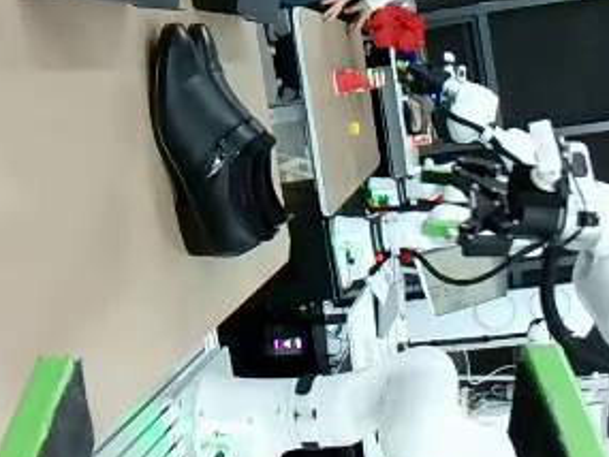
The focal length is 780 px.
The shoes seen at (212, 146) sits 83.5 cm from the camera.
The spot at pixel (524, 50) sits 474.8 cm from the camera.
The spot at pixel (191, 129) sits 83.0 cm from the camera.
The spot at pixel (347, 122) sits 258.0 cm from the camera.
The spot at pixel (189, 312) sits 87.0 cm from the camera.
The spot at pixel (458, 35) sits 484.4 cm from the camera.
